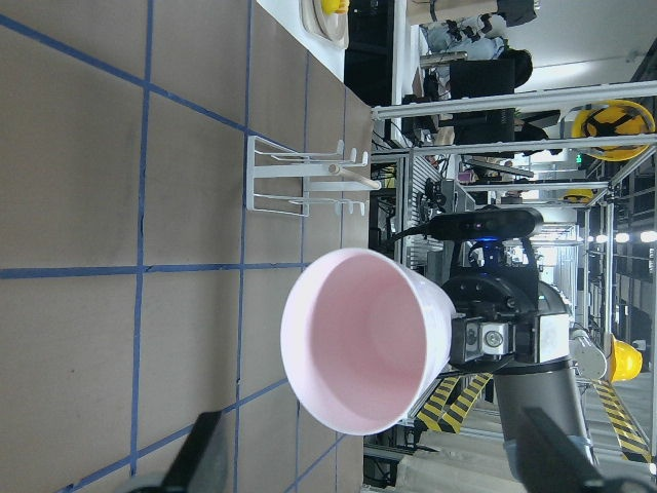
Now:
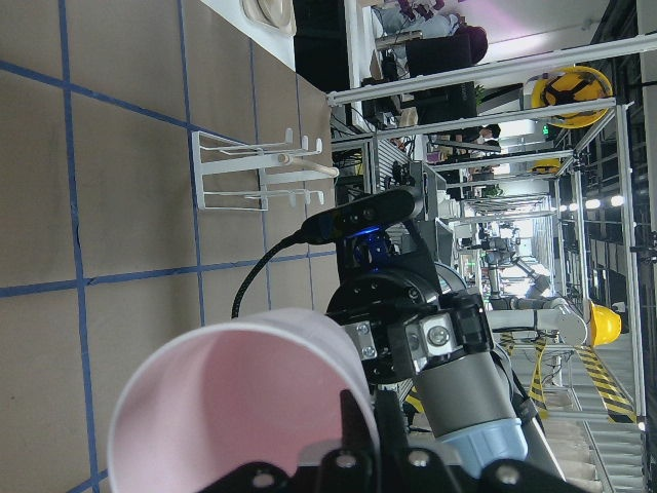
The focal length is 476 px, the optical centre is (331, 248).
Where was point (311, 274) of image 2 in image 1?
hidden
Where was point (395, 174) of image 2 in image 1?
[427, 190]
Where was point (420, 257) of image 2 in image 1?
moved
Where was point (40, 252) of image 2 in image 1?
[109, 237]
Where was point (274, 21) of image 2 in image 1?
[329, 34]
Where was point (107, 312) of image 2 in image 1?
[159, 300]
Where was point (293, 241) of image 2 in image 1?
moved
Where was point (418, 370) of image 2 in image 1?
moved
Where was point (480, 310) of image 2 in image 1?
moved
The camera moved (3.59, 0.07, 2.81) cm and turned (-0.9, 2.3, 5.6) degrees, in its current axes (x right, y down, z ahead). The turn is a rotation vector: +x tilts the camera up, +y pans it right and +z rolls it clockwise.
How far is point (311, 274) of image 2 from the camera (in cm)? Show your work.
In image 1: hidden, so can't triangulate
Depth by eye ≈ 124.1 cm
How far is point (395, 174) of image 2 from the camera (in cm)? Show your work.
In image 1: (427, 190)
Lens distortion: small
Corrected for the turn = (427, 190) rotated by (0.9, -2.3, -5.6) degrees = (401, 175)
Disparity in x = 401 - 395 = 6 px, too small to triangulate
Depth by eye ≈ 233.6 cm
